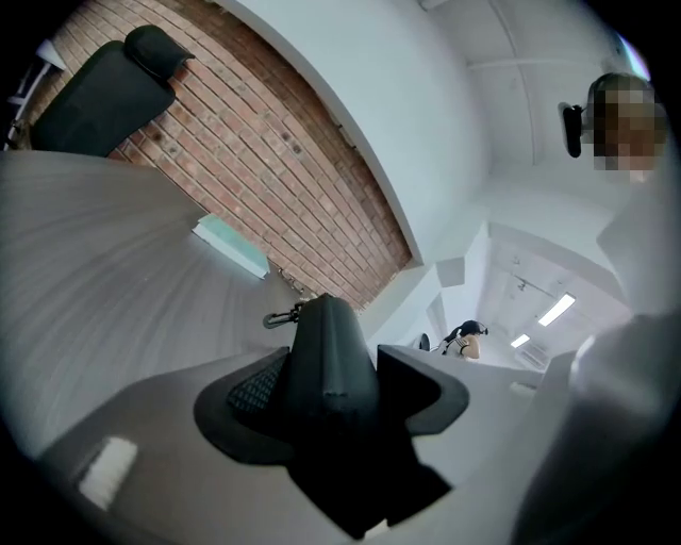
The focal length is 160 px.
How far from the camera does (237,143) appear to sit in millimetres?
461

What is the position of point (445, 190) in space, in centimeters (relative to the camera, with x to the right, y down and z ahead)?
(76.0, -55.5, 93.5)

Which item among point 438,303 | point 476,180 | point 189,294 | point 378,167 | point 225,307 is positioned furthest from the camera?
point 438,303

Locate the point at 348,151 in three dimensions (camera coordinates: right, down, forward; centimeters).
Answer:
(5.6, -56.9, 67.5)

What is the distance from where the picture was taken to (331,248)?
2.797 ft

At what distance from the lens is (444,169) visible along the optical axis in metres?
0.856

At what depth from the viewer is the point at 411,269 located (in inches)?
46.10

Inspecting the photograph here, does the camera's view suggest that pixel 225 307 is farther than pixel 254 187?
No

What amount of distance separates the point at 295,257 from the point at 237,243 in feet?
1.115

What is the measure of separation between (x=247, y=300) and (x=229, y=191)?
1.587 ft

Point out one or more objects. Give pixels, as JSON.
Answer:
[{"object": "small metal clip", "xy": [280, 316]}, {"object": "case", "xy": [326, 350]}]

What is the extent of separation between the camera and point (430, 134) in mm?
692

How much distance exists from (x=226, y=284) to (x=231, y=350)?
162 millimetres

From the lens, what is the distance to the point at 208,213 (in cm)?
50.0

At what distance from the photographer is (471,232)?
1.003 meters

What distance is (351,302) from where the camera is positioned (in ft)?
3.620

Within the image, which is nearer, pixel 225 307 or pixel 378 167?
pixel 225 307

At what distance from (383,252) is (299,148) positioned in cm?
78.5
